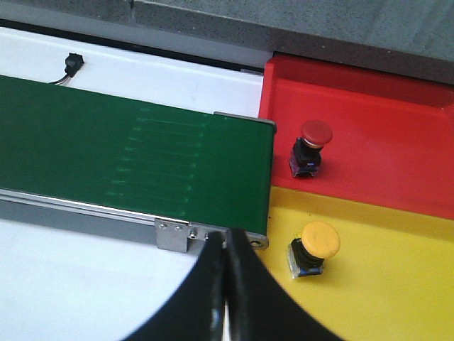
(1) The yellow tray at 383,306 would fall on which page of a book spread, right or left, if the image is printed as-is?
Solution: Right
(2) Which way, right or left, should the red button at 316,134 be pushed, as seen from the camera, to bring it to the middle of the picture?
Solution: Left
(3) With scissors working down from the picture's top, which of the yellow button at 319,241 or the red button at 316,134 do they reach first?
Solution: The red button
